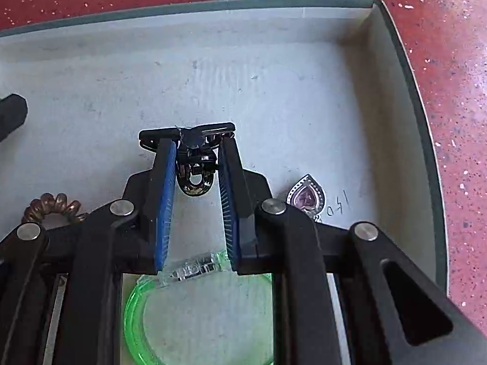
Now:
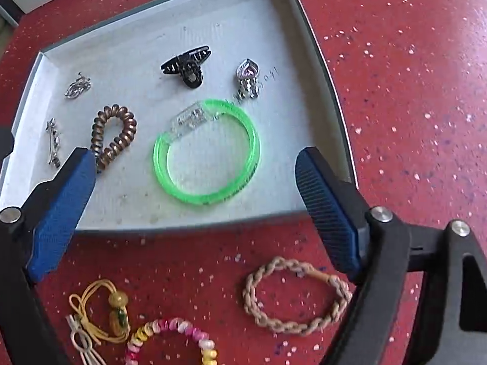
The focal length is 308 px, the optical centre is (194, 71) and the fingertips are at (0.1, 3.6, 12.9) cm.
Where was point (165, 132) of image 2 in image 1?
[146, 276]
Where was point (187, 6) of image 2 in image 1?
[208, 26]
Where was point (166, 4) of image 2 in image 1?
[178, 17]
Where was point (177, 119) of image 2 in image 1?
[171, 271]
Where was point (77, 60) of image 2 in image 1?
[21, 64]
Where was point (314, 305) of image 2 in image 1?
out of view
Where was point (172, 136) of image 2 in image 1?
[158, 284]
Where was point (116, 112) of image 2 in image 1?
[62, 207]
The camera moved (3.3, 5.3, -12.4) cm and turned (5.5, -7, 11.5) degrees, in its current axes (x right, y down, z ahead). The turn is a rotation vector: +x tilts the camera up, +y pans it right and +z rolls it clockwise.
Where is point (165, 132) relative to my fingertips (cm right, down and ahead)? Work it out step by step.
In image 1: (146, 276)
Lens distortion: too large to triangulate
Depth by eye ≈ 22.0 cm
Right of the camera = (x - centre x) * depth / focal length = (165 - 194) * 22.0 / 308 = -2.1 cm
Down from the camera = (y - centre y) * depth / focal length = (132 - 71) * 22.0 / 308 = 4.4 cm
From the fingertips = (right, down, depth) - fingertips = (-2.1, 4.4, 22.0) - (0.1, 3.6, 12.9) = (-2.2, 0.8, 9.1) cm
Is that point where the fingertips would close? no
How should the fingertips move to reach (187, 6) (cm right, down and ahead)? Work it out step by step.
In image 1: (208, 26)
Lens distortion: small
Corrected for the turn = (208, 26) rotated by (-5.5, 7, -11.5) degrees = (239, 50)
Shift in x = 239 - 187 = 52 px
Pixels from centre = 239 - 194 = 45 px
Depth = (focal length * move right - pixels from centre * move ahead) / shift = (308 * 3.3 - 45 * (-12.4)) / 52 = (1016.4 - (-558)) / 52 = 1574.4 / 52 = 30.3 cm
Right of the camera ≈ -0.8 cm
Down from the camera ≈ -6.6 cm
From the fingertips = (right, down, depth) - fingertips = (-0.8, -6.6, 30.3) - (0.1, 3.6, 12.9) = (-0.9, -10.2, 17.4) cm
Is that point where the fingertips would close? no
